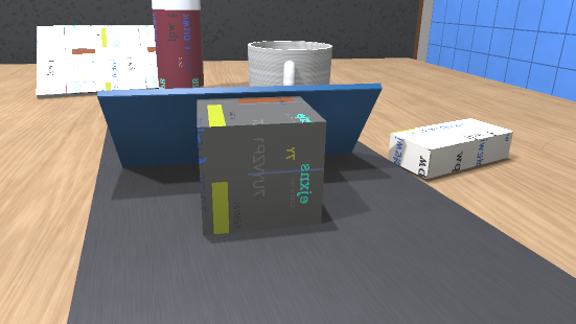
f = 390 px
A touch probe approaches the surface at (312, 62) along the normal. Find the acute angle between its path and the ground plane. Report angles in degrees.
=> about 1 deg
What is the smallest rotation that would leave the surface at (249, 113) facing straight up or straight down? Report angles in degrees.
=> about 0 deg
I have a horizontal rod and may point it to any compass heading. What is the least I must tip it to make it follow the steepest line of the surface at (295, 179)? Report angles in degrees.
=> about 90 deg
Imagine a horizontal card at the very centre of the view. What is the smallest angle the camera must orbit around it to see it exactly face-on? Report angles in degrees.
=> about 67 deg
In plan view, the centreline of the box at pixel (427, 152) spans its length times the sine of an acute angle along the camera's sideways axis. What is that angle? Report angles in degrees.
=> about 61 deg
